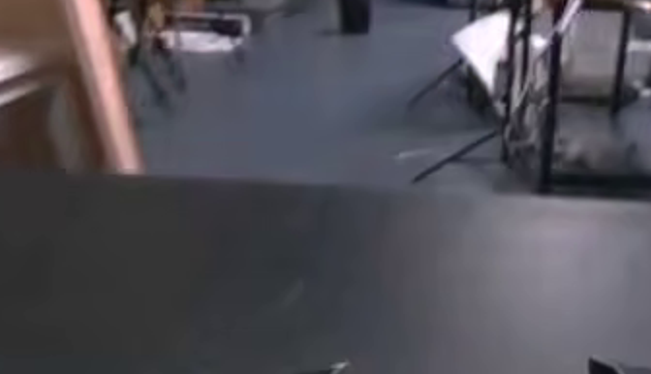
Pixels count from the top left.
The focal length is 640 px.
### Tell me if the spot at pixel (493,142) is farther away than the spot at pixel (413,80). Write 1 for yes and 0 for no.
0

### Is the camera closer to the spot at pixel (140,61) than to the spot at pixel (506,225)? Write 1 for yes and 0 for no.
0

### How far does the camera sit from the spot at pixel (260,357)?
Roughly 40.3 cm from the viewpoint.

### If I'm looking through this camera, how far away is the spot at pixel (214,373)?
39.4 cm or so.

